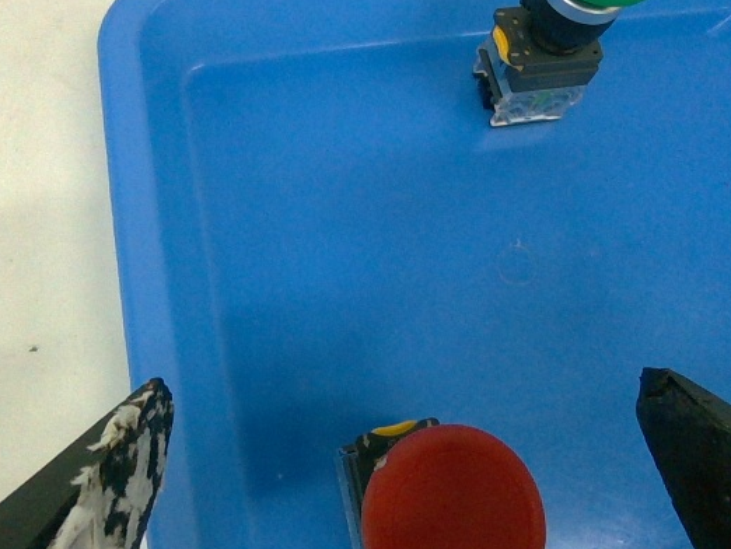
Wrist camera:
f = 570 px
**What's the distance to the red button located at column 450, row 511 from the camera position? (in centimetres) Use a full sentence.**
The red button located at column 450, row 511 lies at roughly 11.3 cm from the camera.

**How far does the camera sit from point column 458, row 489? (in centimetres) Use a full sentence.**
In this image, the depth of point column 458, row 489 is roughly 11.4 cm.

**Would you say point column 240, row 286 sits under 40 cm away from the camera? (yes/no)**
yes

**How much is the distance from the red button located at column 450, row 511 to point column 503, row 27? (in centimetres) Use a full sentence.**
In the real scene, the red button located at column 450, row 511 and point column 503, row 27 are separated by 16.3 cm, point to point.

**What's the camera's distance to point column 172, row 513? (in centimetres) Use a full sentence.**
The camera sees point column 172, row 513 at a depth of 14.8 cm.

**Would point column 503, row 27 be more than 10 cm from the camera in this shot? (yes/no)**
yes

